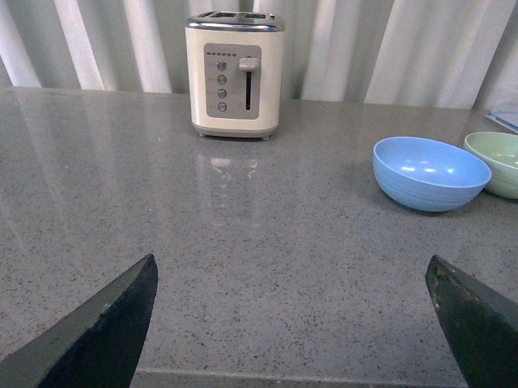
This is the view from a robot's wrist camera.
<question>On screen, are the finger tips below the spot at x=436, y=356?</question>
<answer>No.</answer>
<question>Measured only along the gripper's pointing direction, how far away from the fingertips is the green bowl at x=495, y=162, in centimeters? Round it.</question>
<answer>About 28 cm.</answer>
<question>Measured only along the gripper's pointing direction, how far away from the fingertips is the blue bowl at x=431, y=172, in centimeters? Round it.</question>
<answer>About 31 cm.</answer>
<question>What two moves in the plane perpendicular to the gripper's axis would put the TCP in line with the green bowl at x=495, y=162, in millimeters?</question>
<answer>Right: 278 mm, then down: 85 mm.</answer>
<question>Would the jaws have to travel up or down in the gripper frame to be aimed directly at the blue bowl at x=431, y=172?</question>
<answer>Down.</answer>
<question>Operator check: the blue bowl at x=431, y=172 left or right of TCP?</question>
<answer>Right.</answer>
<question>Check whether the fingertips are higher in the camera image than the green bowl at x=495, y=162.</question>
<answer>No.</answer>
